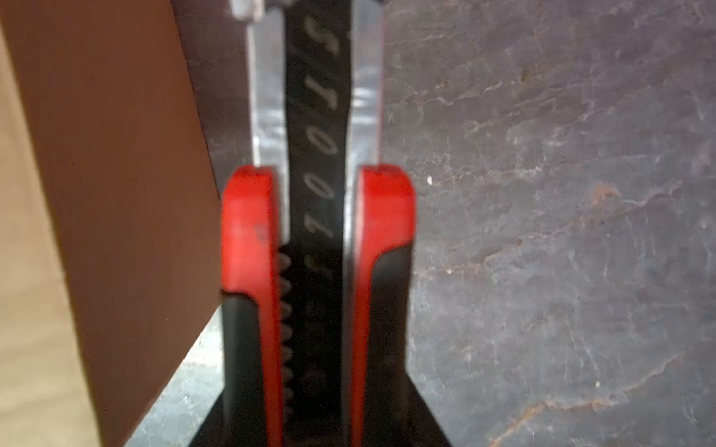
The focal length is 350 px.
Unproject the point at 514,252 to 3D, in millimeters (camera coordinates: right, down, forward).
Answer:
(113, 18, 278)

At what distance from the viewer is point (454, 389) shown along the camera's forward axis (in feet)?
0.934

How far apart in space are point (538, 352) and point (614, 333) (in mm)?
59

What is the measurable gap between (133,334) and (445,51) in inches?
9.76

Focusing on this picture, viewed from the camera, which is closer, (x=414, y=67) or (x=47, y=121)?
(x=47, y=121)

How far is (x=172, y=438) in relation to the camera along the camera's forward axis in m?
0.257

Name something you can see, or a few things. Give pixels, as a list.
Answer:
- red-and-black utility knife (317, 222)

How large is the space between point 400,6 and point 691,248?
0.275 m

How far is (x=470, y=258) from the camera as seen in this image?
27.4 cm

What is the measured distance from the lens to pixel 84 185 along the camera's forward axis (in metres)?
0.096

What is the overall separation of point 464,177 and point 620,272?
137 mm

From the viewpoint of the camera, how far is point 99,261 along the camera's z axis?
0.325 feet

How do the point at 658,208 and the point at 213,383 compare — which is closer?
the point at 213,383

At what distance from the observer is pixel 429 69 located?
0.251 m

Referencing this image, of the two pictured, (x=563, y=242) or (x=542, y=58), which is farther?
(x=563, y=242)

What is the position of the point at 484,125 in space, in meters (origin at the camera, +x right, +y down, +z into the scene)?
(0.090, -0.068, 0.262)

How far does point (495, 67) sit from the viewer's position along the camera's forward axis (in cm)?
25.8

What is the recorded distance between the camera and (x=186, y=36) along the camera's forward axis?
0.222m
